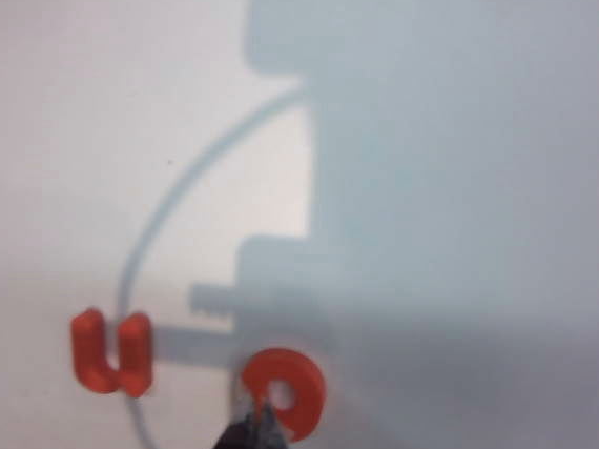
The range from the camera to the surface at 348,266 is 12 centimetres.
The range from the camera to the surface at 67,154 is 13 centimetres.
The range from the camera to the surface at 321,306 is 13 centimetres.
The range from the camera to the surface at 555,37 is 11 centimetres.
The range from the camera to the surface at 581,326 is 12 centimetres.
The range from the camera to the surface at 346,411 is 13 centimetres.
